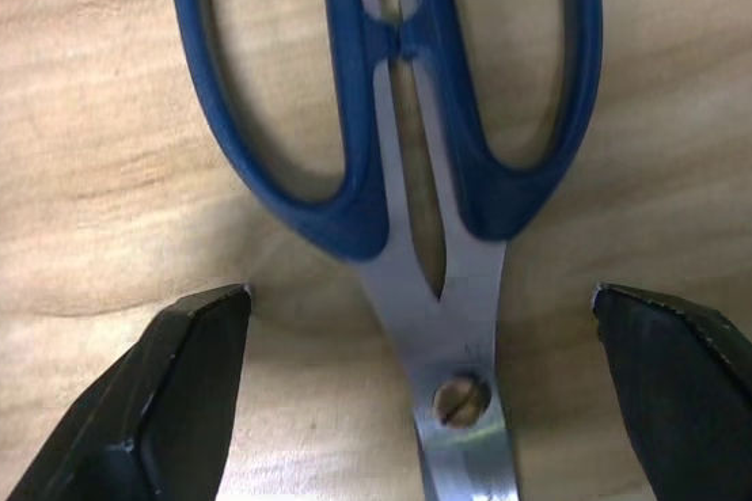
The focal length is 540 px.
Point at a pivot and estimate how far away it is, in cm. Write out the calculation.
Pixel: (464, 399)
Endpoints: (440, 422), (482, 380)
Apparent size = sqrt((482 - 440)^2 + (422 - 380)^2) = 59 px
True size ≈ 1.2 cm
Depth = focal length * true size / apparent size = 540 * 1.2 / 59 = 11.0 cm
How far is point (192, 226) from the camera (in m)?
0.11
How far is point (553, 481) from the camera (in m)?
0.11
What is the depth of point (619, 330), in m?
0.09
